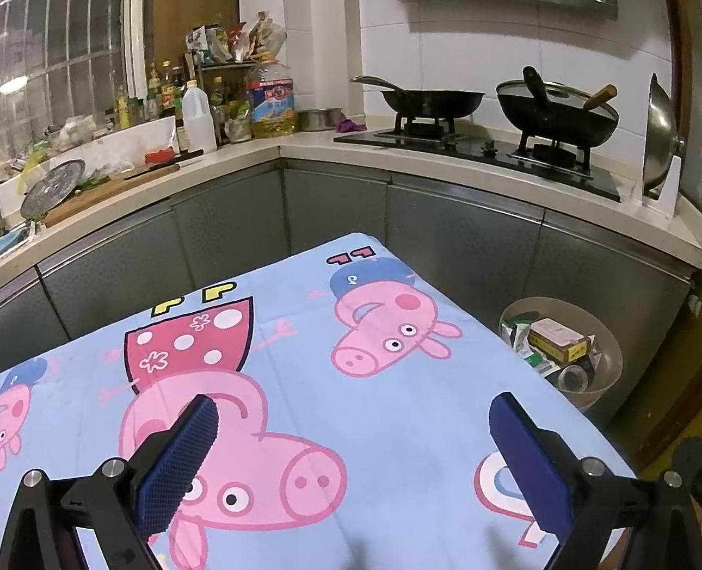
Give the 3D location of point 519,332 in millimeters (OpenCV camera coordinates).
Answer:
(249, 68, 446)

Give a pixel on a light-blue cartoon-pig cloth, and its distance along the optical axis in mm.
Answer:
[385, 417], 311 mm

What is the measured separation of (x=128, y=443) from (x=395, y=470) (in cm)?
28.0

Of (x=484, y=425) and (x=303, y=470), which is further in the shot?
(x=484, y=425)

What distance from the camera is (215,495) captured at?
23.8 cm

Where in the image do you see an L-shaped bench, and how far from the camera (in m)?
(303, 148), 0.893 m

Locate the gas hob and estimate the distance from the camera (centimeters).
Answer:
[472, 151], 72.6 centimeters

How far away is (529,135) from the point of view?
0.740 meters

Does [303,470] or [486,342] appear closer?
[303,470]

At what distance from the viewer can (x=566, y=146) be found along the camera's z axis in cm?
71.9

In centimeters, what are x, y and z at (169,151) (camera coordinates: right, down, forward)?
(-64.3, -48.3, 99.5)

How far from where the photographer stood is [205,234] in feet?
2.787

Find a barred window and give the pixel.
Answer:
(59, 31)

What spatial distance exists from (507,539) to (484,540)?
2.3cm

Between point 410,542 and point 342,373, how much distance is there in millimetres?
195

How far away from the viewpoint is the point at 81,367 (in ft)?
1.163

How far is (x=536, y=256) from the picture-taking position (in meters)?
0.627

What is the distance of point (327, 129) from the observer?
1.188 metres

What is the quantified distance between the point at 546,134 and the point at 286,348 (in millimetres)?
714

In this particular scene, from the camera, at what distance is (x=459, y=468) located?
0.262m
